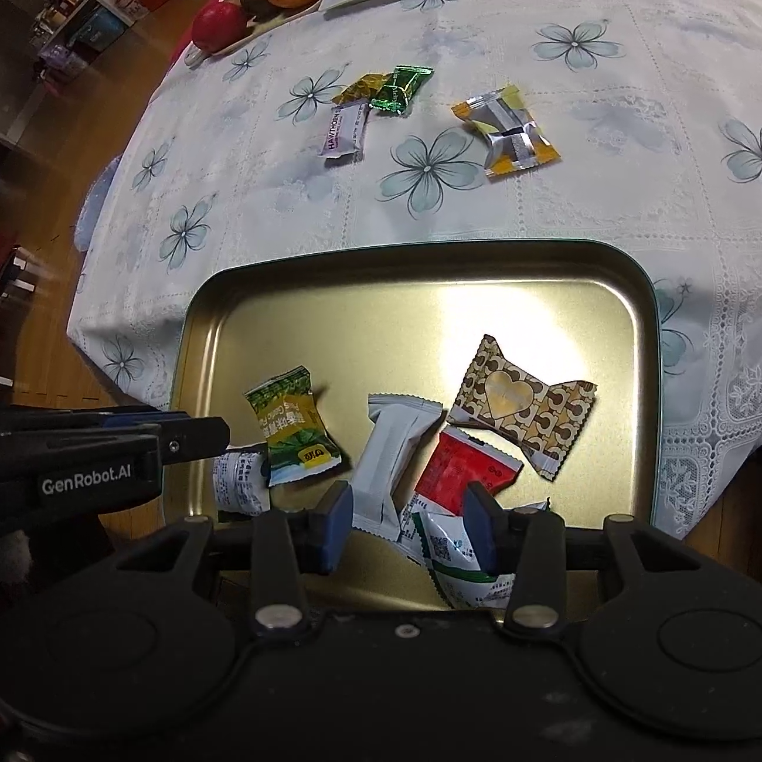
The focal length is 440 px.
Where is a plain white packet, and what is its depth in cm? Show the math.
Location: (391, 452)
Opposite edges: (361, 530), (409, 395)
Apparent size = sqrt((409 - 361)^2 + (530 - 395)^2) = 143 px
Actual size ≈ 8.2 cm
Distance = focal length * actual size / apparent size = 440 * 8.2 / 143 = 25.2 cm
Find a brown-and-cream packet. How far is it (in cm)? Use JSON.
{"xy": [523, 405], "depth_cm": 21.3}
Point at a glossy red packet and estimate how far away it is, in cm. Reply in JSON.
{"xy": [468, 469], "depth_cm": 22.7}
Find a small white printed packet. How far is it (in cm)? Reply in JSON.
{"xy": [236, 484], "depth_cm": 26.2}
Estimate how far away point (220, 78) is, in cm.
43.3
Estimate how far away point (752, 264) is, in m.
0.200
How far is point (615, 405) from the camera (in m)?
0.216
